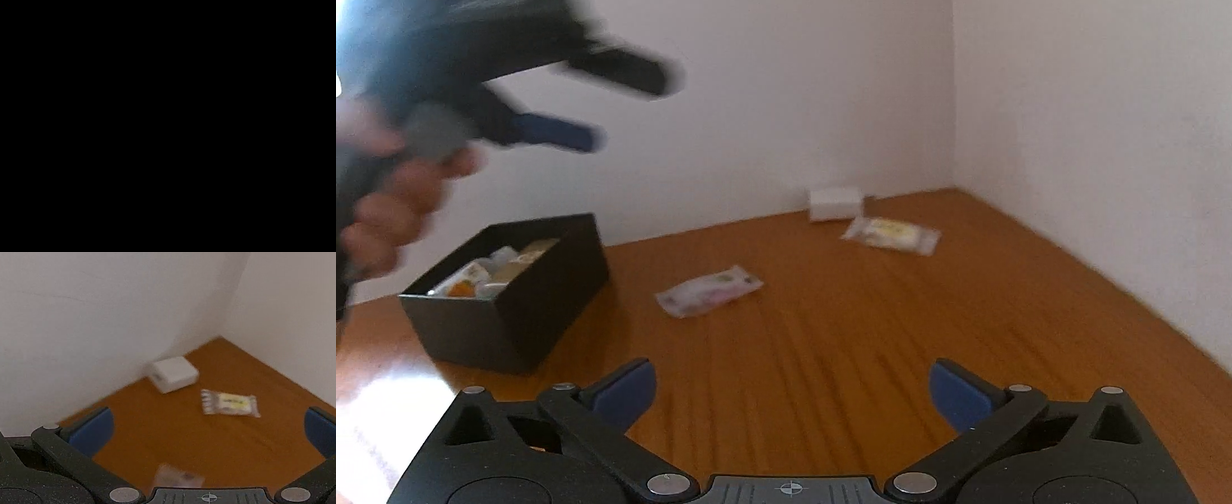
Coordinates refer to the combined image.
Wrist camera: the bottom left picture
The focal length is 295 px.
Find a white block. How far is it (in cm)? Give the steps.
Location: (172, 375)
Endpoints: (167, 358), (177, 389)
Apparent size = √((177 − 167)² + (389 − 358)²) = 33 px
True size ≈ 4.0 cm
Depth = focal length × true size ÷ apparent size = 295 × 4.0 ÷ 33 = 35.8 cm
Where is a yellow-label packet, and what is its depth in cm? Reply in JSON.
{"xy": [230, 403], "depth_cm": 36.5}
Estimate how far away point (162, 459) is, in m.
0.27
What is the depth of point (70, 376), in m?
0.23
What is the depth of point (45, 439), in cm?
8.0
